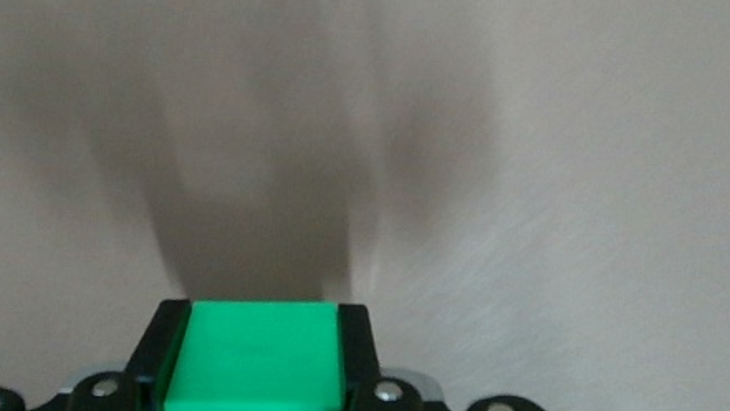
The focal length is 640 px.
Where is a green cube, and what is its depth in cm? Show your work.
Location: (255, 400)
Edges: (159, 408), (343, 408)
Size in the image = 343 − 159 = 184 px
Real size ≈ 3.4 cm
Distance from the camera = focal length × real size ÷ size in the image = 640 × 3.4 ÷ 184 = 11.8 cm
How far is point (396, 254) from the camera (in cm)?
17.7
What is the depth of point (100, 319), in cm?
19.0
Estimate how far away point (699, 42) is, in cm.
16.0
